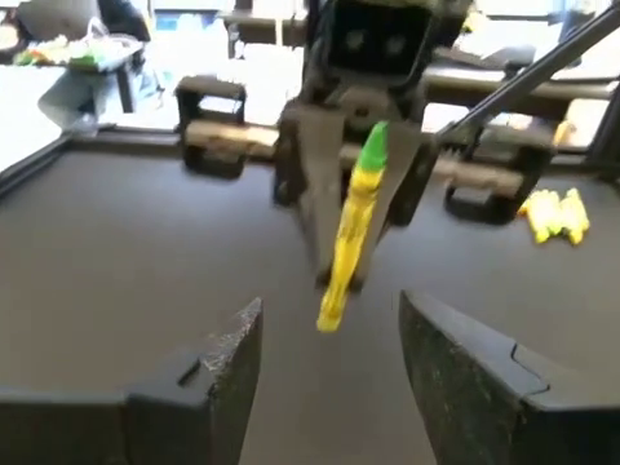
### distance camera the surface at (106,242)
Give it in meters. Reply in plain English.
In this image, the depth of the surface at (106,242) is roughly 0.374 m.

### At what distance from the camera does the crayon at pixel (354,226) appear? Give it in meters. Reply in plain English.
The crayon at pixel (354,226) sits 0.141 m from the camera.

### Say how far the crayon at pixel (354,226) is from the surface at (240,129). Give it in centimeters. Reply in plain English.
The actual distance between the crayon at pixel (354,226) and the surface at (240,129) is close to 10.1 cm.

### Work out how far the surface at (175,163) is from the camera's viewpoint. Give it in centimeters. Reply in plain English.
The surface at (175,163) appears at a camera distance of 52.9 cm.

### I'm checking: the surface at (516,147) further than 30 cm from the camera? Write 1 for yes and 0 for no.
0

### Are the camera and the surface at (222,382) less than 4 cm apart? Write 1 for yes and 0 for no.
0

